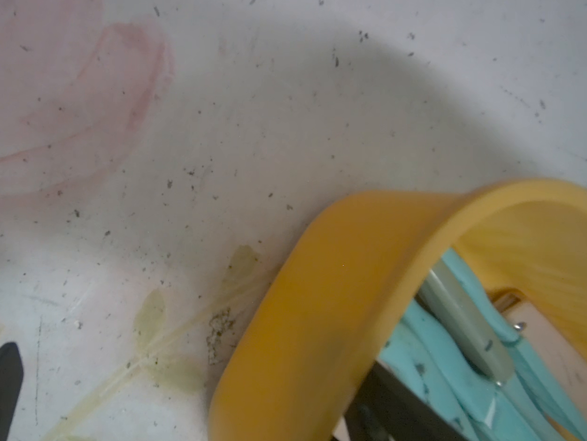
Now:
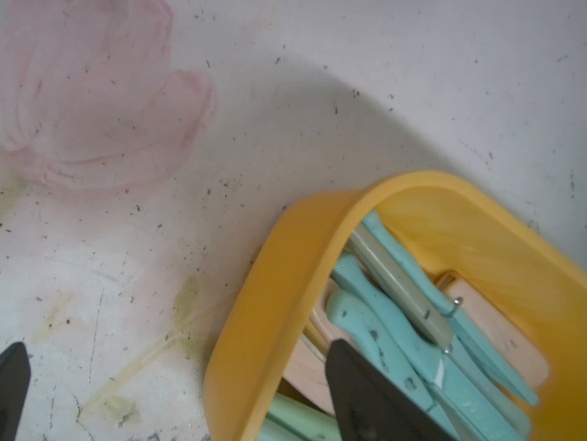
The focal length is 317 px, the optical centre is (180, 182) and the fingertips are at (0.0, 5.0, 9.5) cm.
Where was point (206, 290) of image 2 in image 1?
[174, 305]
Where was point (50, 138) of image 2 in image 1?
out of view
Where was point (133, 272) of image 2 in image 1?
[78, 293]
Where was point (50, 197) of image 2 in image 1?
out of view
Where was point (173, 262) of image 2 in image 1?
[130, 275]
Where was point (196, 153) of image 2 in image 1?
[149, 136]
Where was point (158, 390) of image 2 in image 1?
[122, 425]
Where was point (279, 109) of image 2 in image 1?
[259, 67]
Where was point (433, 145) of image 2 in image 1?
[467, 97]
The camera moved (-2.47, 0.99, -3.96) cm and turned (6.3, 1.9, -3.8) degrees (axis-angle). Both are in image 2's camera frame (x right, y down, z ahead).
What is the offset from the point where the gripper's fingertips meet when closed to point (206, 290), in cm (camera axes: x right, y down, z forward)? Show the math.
Match in image 1: (174, 305)
Lens distortion: small
Corrected for the turn = (174, 305) rotated by (-6.3, -1.9, 3.8) degrees = (153, 346)
Shift in y = 346 − 290 = 56 px
Pixels from centre = 346 − 182 = 164 px
Depth = (focal length × move down − pixels from centre × move ahead) ÷ shift = (317 × 0.99 − 164 × (-3.96)) ÷ 56 = (313.83 − (-649.44)) ÷ 56 = 963.27 ÷ 56 = 17.2 cm
Right of the camera ≈ 1.4 cm
Down from the camera ≈ 5.5 cm
From the fingertips = (right, down, depth) − fingertips = (1.4, 5.5, 17.2) − (0.0, 5.0, 9.5) = (1.4, 0.5, 7.7) cm
Between the fingers? no
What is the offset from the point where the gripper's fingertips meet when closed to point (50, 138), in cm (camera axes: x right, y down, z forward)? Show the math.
Match in image 1: out of view, so can't triangulate
Estimated depth ≈ 15.3 cm
Right of the camera = (x − centre x) × depth ÷ focal length = (50 − 180) × 15.3 ÷ 317 = -6.3 cm
Down from the camera = (y − centre y) × depth ÷ focal length = (138 − 182) × 15.3 ÷ 317 = -2.1 cm
From the fingertips = (right, down, depth) − fingertips = (-6.3, -2.1, 15.3) − (0.0, 5.0, 9.5) = (-6.3, -7.1, 5.8) cm
Between the fingers? no
